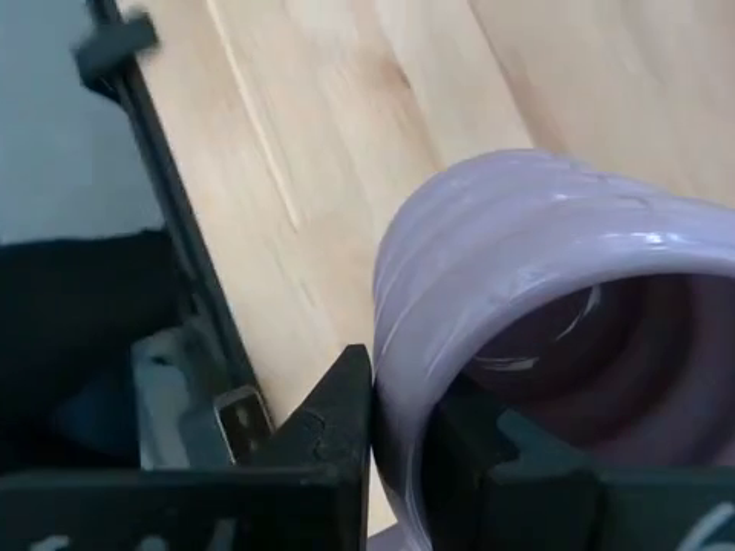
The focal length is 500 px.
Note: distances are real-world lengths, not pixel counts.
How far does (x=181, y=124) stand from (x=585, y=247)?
0.290 metres

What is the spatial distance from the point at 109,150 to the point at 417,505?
52.10 inches

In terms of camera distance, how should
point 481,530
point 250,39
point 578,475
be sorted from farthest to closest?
point 250,39 → point 481,530 → point 578,475

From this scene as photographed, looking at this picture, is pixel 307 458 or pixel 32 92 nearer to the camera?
pixel 307 458

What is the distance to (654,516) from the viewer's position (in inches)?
1.44

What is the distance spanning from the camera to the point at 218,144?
302 millimetres

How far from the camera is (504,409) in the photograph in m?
0.075

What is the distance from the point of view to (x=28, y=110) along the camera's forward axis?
1.252m

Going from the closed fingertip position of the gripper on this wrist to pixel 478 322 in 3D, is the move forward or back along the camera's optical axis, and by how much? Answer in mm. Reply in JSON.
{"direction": "back", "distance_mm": 31}

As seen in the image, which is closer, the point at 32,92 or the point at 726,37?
the point at 726,37

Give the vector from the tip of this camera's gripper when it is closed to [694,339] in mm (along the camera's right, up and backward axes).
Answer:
(71, 4, -10)

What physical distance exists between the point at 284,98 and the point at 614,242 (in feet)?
0.838

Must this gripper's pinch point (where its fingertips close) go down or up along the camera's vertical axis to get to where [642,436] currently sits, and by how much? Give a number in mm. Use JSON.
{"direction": "down", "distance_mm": 20}

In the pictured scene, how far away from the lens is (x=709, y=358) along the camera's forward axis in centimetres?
11.6

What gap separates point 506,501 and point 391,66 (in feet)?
0.870

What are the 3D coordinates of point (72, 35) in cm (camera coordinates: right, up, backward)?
(-73.1, 59.5, -120.1)

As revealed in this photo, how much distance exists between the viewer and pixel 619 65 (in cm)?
25.6

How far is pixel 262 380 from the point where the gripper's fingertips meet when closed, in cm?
19.8

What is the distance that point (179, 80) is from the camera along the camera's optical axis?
0.309m

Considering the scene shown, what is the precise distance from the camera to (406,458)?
8.3 centimetres

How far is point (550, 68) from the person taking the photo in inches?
10.33

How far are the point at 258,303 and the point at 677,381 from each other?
0.722ft

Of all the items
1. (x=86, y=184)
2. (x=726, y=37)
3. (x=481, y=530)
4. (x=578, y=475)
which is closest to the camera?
(x=578, y=475)

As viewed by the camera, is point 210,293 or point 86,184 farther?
point 86,184

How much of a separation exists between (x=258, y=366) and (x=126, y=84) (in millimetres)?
202

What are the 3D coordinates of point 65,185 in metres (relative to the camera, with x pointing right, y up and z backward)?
(-0.764, 0.226, -1.222)

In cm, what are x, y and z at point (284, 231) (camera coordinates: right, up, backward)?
(-4.9, 2.5, -29.1)
